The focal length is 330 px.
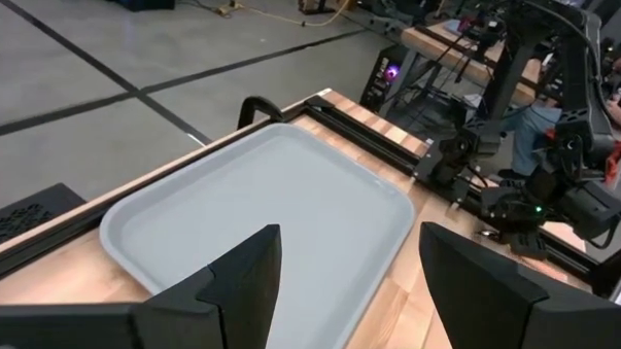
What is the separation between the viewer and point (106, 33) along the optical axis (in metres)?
2.608

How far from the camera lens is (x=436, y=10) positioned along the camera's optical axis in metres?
4.011

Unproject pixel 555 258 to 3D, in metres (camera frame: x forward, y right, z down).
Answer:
(0.693, 0.527, 0.182)

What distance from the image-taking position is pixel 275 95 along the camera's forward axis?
104.12 inches

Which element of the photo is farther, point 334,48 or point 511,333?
point 334,48

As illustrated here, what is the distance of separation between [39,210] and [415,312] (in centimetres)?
80.6

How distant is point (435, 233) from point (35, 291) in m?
0.467

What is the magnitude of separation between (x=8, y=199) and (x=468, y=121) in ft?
5.588

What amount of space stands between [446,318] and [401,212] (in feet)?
1.942

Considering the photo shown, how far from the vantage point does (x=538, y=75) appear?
195.6cm

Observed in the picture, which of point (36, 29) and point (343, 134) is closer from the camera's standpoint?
point (343, 134)

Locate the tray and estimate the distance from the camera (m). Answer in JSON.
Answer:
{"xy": [265, 198], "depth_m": 0.593}

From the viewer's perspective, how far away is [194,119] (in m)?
2.111

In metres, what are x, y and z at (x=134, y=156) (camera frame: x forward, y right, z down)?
(1.733, -0.906, -0.089)

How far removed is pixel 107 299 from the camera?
1.303 ft

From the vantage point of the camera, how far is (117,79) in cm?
220.2

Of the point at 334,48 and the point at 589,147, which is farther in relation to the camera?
the point at 334,48

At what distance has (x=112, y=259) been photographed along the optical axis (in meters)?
0.433
